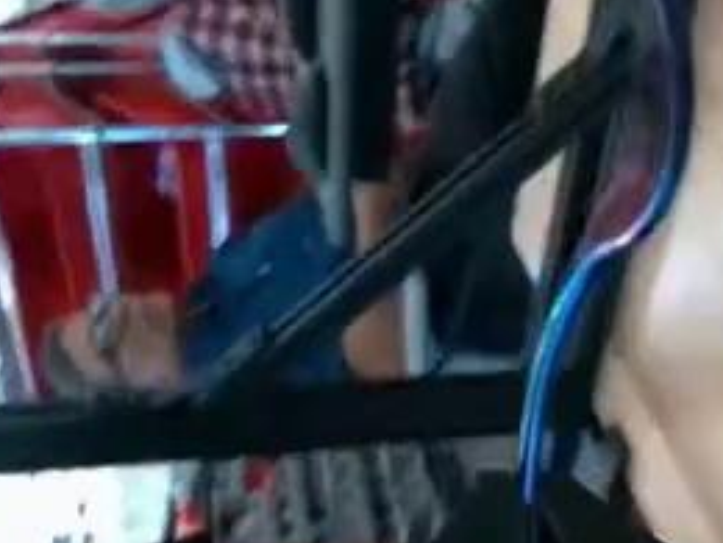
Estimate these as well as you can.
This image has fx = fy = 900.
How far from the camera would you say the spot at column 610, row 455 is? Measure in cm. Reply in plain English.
Along the camera's viewing axis, the spot at column 610, row 455 is 51.0 cm out.
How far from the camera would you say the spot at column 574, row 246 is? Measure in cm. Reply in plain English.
Along the camera's viewing axis, the spot at column 574, row 246 is 53.2 cm out.
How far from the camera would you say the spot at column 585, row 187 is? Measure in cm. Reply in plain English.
Along the camera's viewing axis, the spot at column 585, row 187 is 50.6 cm out.
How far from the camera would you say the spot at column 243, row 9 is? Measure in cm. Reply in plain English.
Along the camera's viewing axis, the spot at column 243, row 9 is 208.3 cm out.
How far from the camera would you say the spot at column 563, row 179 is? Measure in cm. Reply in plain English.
Along the camera's viewing axis, the spot at column 563, row 179 is 52.9 cm out.
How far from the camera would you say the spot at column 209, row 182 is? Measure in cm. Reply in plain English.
Along the camera's viewing axis, the spot at column 209, row 182 is 243.3 cm out.
